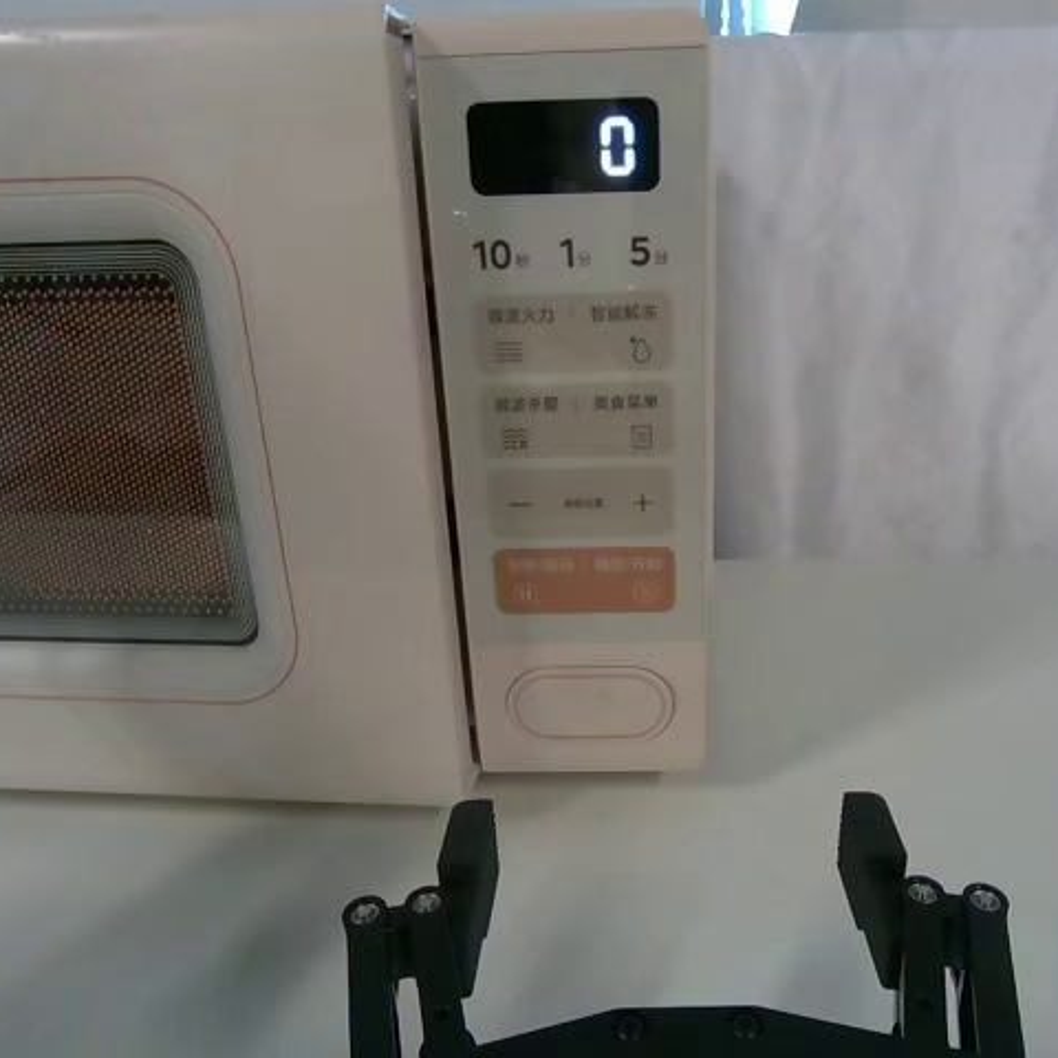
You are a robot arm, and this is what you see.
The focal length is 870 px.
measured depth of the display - 23.6 centimeters.
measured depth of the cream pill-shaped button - 29.7 centimeters.
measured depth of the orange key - 28.0 centimeters.
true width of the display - 2.3 centimeters.
